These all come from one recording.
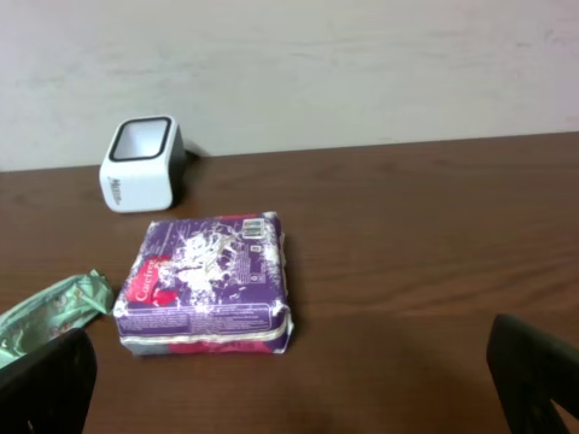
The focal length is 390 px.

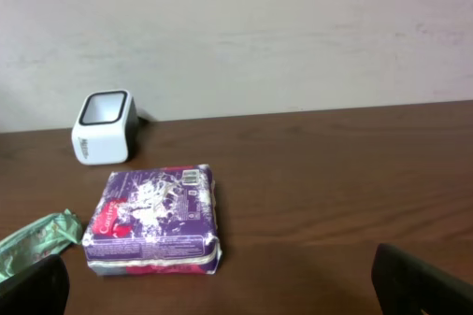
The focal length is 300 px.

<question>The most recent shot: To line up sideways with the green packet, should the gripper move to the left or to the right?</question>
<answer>Left.</answer>
